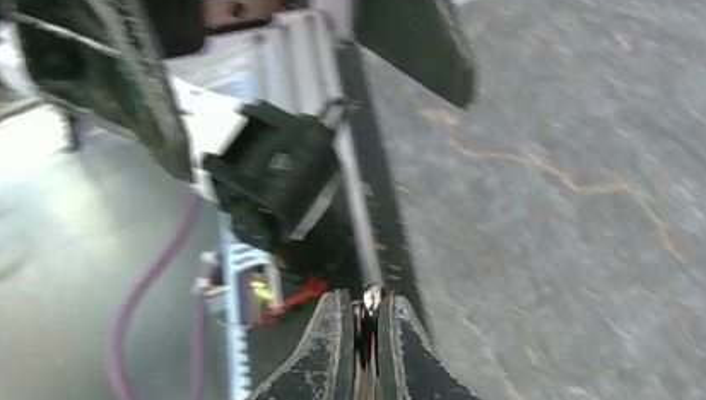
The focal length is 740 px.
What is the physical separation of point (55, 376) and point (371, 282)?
0.937 feet

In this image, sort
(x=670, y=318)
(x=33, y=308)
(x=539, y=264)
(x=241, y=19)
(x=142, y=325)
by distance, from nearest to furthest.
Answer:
(x=241, y=19) → (x=670, y=318) → (x=539, y=264) → (x=142, y=325) → (x=33, y=308)

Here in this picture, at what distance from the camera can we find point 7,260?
2.420 feet

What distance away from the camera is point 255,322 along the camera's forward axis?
1.931 ft

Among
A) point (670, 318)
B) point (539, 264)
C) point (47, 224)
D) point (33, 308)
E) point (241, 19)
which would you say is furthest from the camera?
point (47, 224)

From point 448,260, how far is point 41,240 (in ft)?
1.375

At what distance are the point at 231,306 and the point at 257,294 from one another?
0.024 meters

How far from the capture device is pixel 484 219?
57.6 cm

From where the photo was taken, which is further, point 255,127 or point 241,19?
point 255,127

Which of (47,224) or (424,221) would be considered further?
(47,224)

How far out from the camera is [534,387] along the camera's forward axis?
1.585 ft

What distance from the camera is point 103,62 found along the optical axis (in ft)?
0.679

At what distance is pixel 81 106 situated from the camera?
219 mm

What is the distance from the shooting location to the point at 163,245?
0.677 m

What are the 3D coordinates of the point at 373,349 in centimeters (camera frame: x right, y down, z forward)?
(0.3, 2.3, 11.2)

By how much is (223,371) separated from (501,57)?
1.211 ft

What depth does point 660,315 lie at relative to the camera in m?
0.481

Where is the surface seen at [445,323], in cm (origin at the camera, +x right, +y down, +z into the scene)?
(6.8, 9.1, 53.4)

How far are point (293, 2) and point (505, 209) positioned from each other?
34.3 centimetres

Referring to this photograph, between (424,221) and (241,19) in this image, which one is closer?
(241,19)

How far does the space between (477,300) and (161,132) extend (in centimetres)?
39.1

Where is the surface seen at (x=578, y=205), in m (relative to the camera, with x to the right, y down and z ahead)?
(0.172, 0.005, 0.553)

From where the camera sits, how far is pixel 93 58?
210mm
